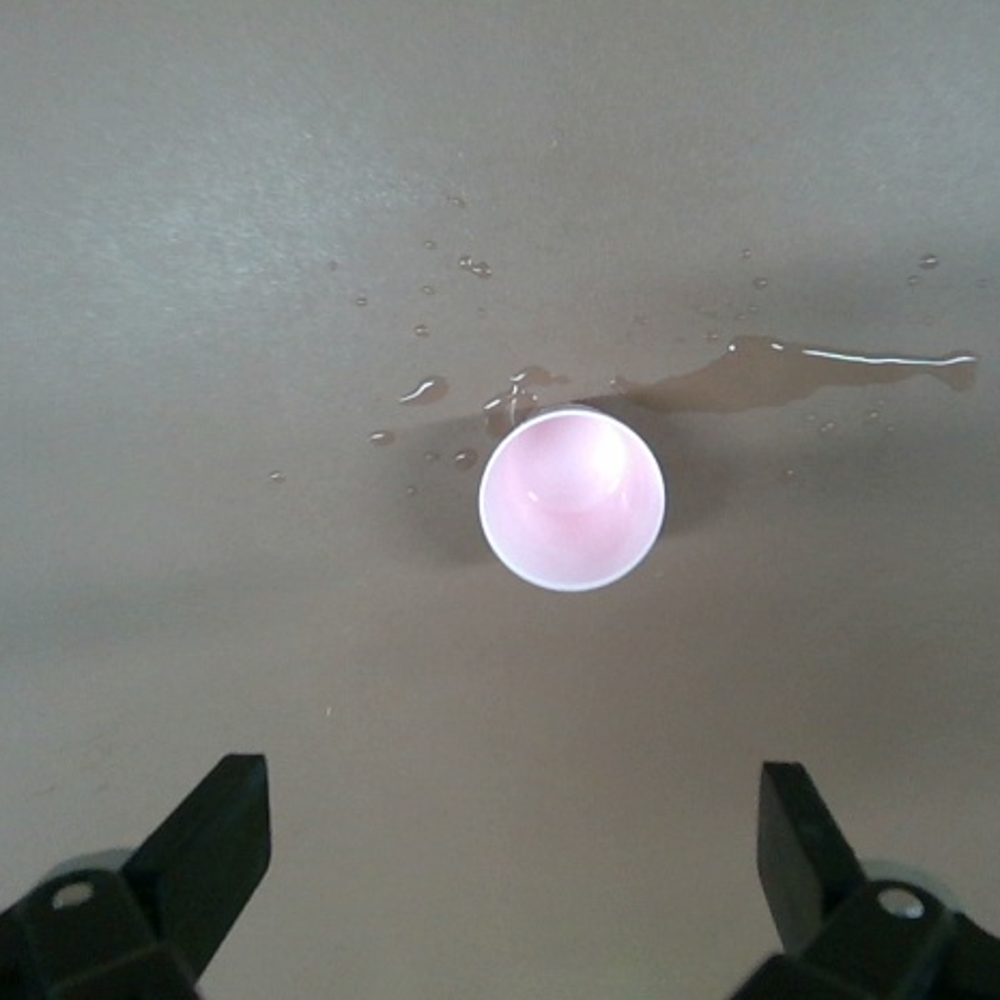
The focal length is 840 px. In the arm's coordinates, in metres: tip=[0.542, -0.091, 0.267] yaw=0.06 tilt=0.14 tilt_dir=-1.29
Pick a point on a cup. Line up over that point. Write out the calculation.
Cup: at (573, 489)
Where the gripper would land: (531, 494)
Offset right in the picture ≈ 0.020 m
Offset up in the picture ≈ 0.005 m
Picture right, in the arm's axes = (cos(yaw), sin(yaw)) = (cos(0.06), sin(0.06)) = (0.998, 0.060)
Picture up, in the arm's axes = (-sin(yaw), cos(yaw)) = (-0.060, 0.998)
Move = offset right * picture right + offset up * picture up = 0.020 * (0.998, 0.060) + 0.005 * (-0.060, 0.998) = (0.020, 0.006) m
Goal = tip + move = (0.542, -0.091) + (0.020, 0.006) = (0.562, -0.085) m
Length of the move = sqrt(0.020^2 + 0.006^2) = 0.021 m
Already lined up (within 0.02 m)? 0.021 >= 0.02, so no
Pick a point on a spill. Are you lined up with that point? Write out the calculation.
Spill: at (764, 370)
Where the gripper would land: (531, 494)
Offset right in the picture ≈ 0.118 m
Offset up in the picture ≈ 0.062 m
Picture right, in the arm's axes = (cos(yaw), sin(yaw)) = (cos(0.06), sin(0.06)) = (0.998, 0.060)
Picture up, in the arm's axes = (-sin(yaw), cos(yaw)) = (-0.060, 0.998)
Move = offset right * picture right + offset up * picture up = 0.118 * (0.998, 0.060) + 0.062 * (-0.060, 0.998) = (0.114, 0.069) m
Goal = tip + move = (0.542, -0.091) + (0.114, 0.069) = (0.656, -0.022) m
Length of the move = sqrt(0.114^2 + 0.069^2) = 0.133 m
Lined up (within 0.02 m)? 0.133 >= 0.02, so no
